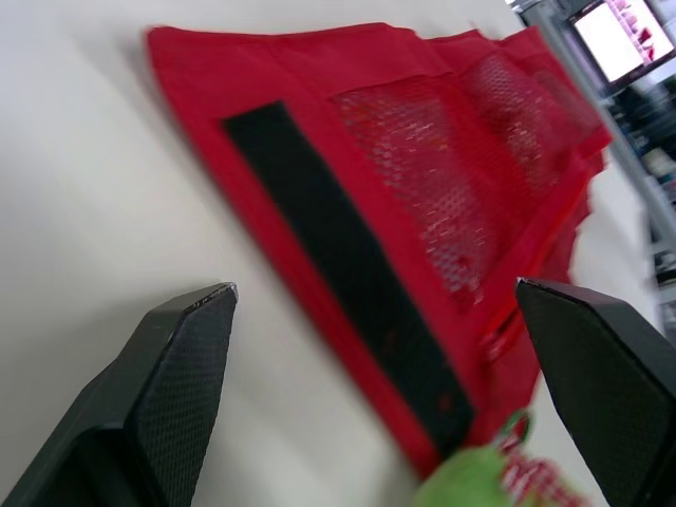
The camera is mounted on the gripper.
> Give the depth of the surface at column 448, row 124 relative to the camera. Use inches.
Approximately 7 inches
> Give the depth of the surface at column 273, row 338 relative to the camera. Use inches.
Approximately 4 inches
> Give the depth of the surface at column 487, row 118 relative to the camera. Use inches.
Approximately 9 inches
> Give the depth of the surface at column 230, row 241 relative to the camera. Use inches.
Approximately 4 inches
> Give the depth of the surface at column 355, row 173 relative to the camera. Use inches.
Approximately 5 inches
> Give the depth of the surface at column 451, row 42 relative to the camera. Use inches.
Approximately 9 inches
